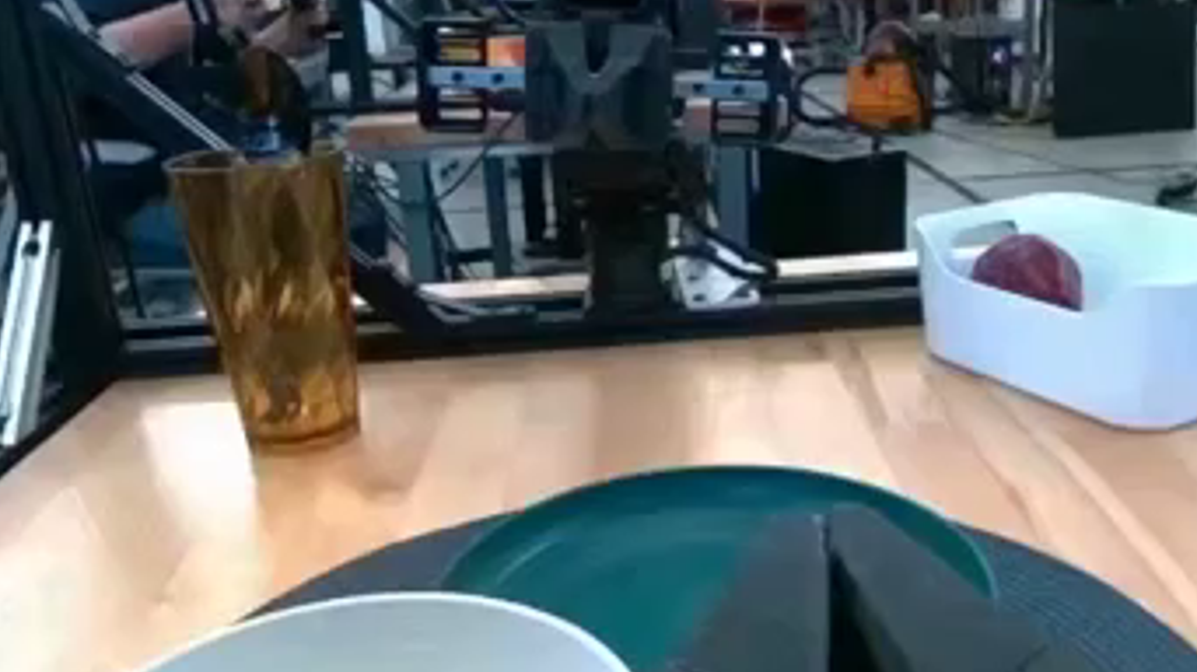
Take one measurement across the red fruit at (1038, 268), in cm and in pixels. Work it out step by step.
Actual size ≈ 6.0 cm
Edge pixels: (985, 252), (1079, 281)
Size in the image = √((1079 - 985)² + (281 - 252)²) = 98 px
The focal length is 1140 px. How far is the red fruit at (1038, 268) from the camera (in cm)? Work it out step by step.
Depth = focal length × actual size / size in the image = 1140 × 6.0 / 98 = 69.8 cm
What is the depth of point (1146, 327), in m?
0.551
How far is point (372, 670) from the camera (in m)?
0.312
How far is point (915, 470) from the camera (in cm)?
55.0
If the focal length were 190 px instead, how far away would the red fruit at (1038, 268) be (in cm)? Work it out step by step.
Depth = focal length × actual size / size in the image = 190 × 6.0 / 98 = 11.6 cm
